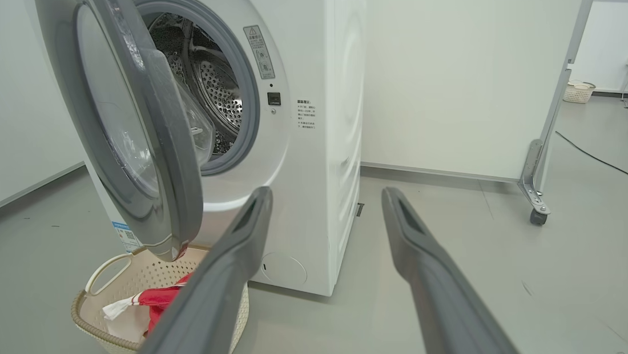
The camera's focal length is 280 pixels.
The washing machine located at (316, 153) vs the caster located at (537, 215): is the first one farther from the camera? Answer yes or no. No
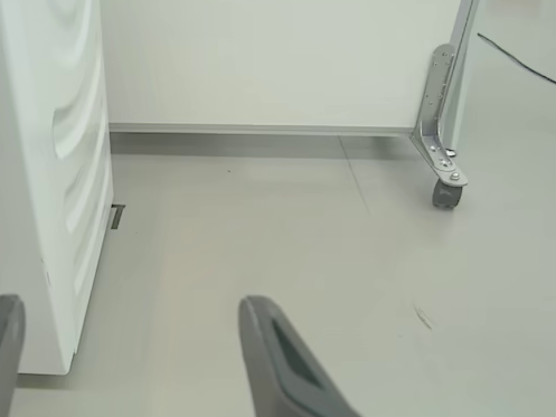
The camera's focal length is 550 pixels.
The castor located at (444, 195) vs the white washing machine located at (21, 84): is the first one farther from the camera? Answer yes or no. Yes
